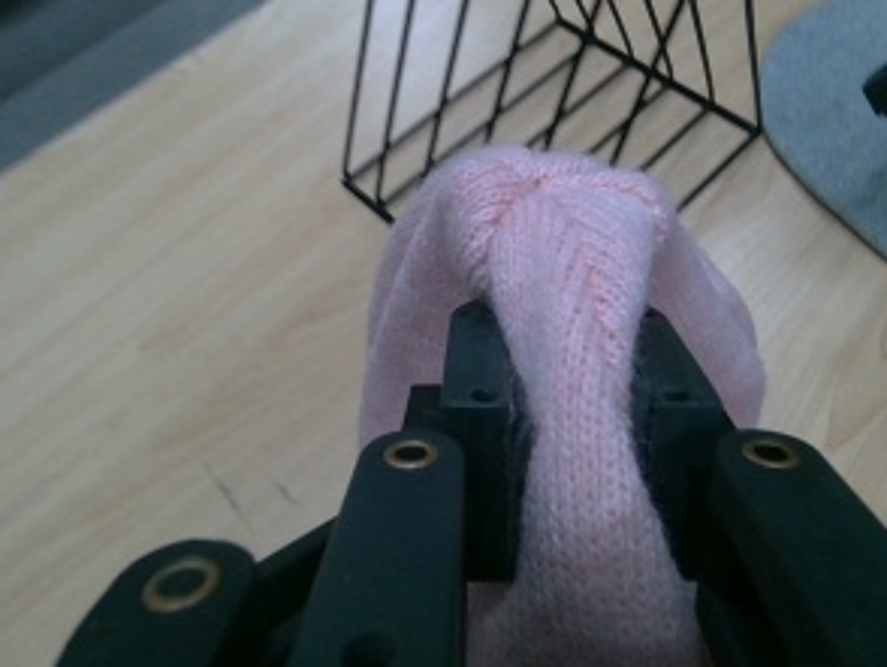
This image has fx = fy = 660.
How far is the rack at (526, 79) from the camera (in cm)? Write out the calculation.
Physical size: about 25.4 cm
Opposite edges: (354, 87), (755, 87)
Size in the image = 755 - 354 = 401 px
Depth = focal length * physical size / size in the image = 660 * 25.4 / 401 = 41.8 cm
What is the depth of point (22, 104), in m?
1.323
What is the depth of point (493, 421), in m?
0.079
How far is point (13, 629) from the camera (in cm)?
28.2
